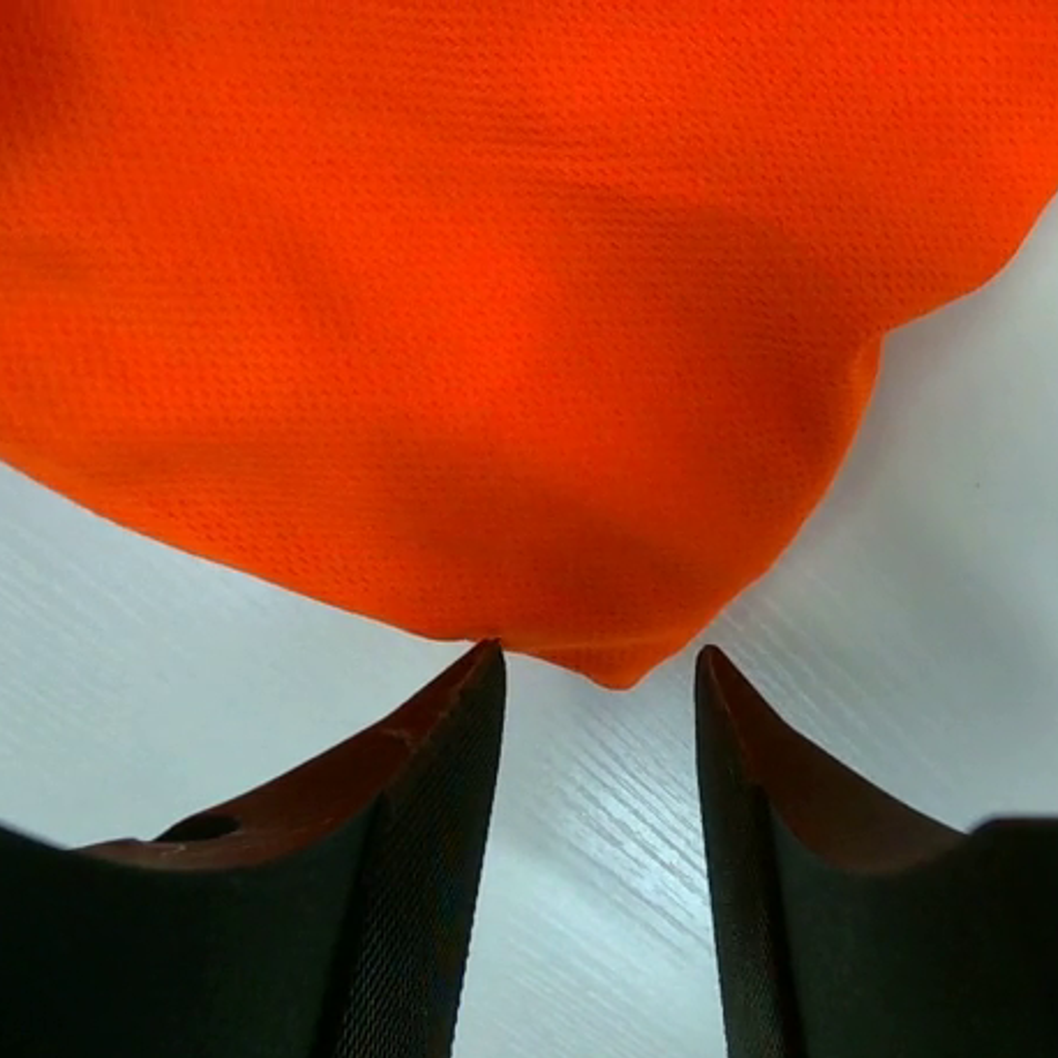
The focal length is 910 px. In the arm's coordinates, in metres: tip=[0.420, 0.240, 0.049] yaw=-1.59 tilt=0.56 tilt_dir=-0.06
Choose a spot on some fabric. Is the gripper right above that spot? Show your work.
Fabric: pixel (465, 322)
Where the gripper would land: (598, 634)
Gap right in the image ≈ -0.020 m
Gap up in the image ≈ 0.054 m
Image right, in the arm's axes = (cos(yaw), sin(yaw)) = (cos(-1.59), sin(-1.59)) = (-0.019, -1.000)
Image up, in the arm's axes = (-sin(yaw), cos(yaw)) = (1.000, -0.019)
Move = gap right × image right + gap up × image up = -0.020 × (-0.019, -1.000) + 0.054 × (1.000, -0.019) = (0.054, 0.019) m
Target = tip + move = (0.420, 0.240) + (0.054, 0.019) = (0.474, 0.259) m
Length of the move = √(0.054² + 0.019²) = 0.057 m
Lined up (within 0.02 m)? 0.057 ≥ 0.02, so no
